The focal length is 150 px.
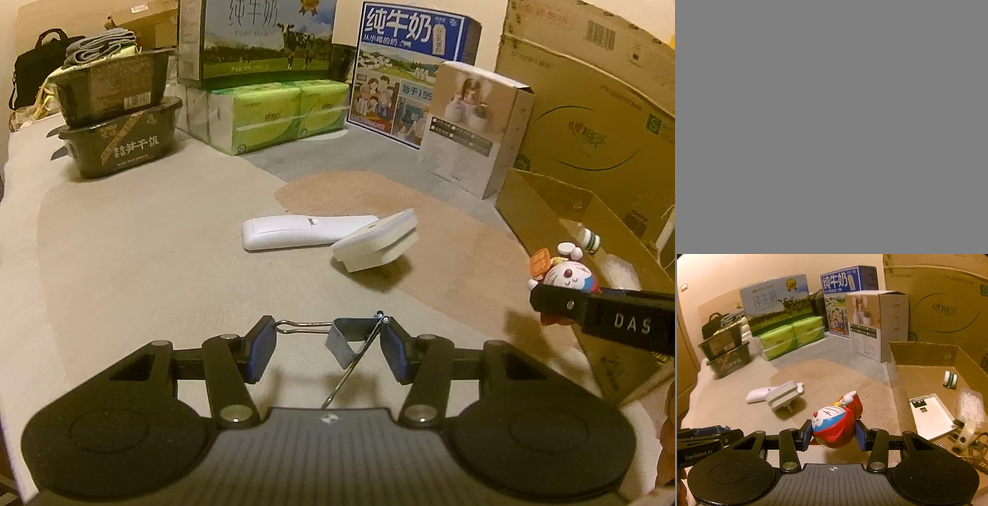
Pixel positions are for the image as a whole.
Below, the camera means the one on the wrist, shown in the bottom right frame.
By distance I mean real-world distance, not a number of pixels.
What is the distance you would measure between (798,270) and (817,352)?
5.441ft

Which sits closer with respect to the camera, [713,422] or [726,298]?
[713,422]

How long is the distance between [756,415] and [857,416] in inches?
9.07

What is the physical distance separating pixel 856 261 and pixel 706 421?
1.425 meters

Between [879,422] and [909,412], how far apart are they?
3.03 inches

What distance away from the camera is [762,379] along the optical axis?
0.402 m

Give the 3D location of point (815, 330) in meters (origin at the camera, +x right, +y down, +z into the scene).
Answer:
(-0.067, -0.197, 0.572)

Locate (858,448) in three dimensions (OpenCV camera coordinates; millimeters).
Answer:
(37, 97, 192)

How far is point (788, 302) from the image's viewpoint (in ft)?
1.684

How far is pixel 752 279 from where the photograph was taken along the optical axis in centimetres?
120.0

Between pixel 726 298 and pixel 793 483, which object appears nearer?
pixel 793 483

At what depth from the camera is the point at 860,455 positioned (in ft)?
0.601

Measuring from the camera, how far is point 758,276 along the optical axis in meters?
1.231

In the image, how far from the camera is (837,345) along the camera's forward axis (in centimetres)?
52.2

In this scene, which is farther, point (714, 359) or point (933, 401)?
point (714, 359)

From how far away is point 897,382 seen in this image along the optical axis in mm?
231

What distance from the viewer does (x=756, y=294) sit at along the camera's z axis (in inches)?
16.70

